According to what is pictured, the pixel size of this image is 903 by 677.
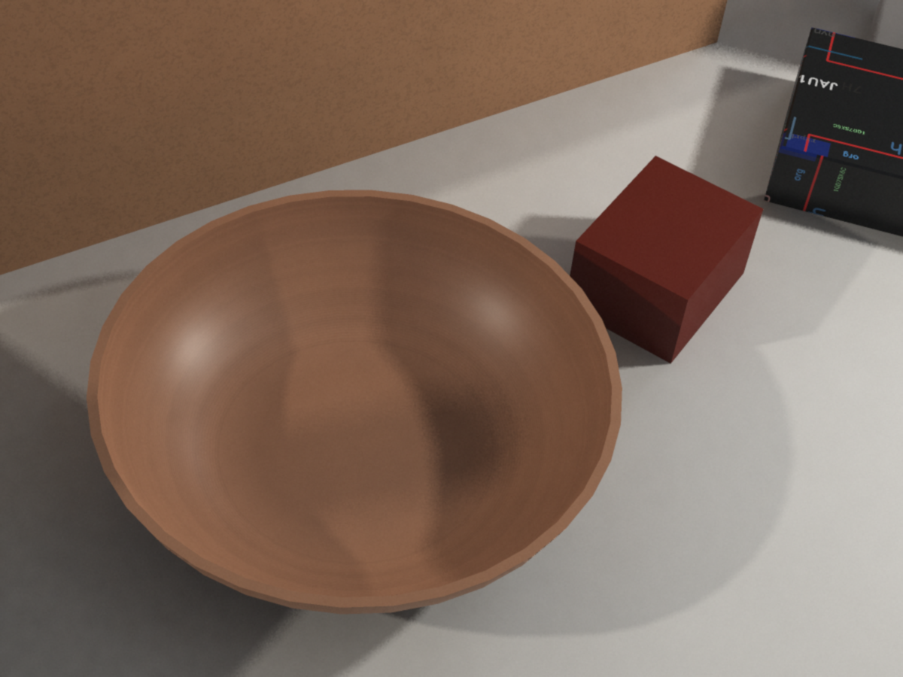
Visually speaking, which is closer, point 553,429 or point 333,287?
point 553,429

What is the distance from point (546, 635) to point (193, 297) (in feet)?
0.494

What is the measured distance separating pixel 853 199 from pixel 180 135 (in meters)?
0.236

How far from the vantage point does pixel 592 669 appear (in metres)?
0.417

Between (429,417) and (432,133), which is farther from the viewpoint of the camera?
(432,133)

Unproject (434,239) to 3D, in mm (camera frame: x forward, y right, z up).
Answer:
(482, -5, 32)

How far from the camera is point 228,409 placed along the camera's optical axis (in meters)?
0.463

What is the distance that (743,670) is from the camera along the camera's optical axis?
420 mm

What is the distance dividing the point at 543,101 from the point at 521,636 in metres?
0.232

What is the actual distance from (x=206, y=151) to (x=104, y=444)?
13.4 centimetres

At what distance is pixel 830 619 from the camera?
43.2 centimetres

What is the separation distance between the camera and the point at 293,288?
48.3 cm

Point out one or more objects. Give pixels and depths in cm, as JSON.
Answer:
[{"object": "block", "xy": [664, 256], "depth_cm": 48.0}]

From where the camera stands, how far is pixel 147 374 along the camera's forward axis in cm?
44.9

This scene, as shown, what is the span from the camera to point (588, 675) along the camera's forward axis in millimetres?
416

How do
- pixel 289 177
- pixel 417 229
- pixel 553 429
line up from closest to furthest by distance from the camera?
pixel 553 429 < pixel 417 229 < pixel 289 177

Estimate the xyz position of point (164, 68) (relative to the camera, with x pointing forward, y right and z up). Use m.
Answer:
(0.472, -0.091, 0.085)

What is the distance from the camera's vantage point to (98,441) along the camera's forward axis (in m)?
0.410
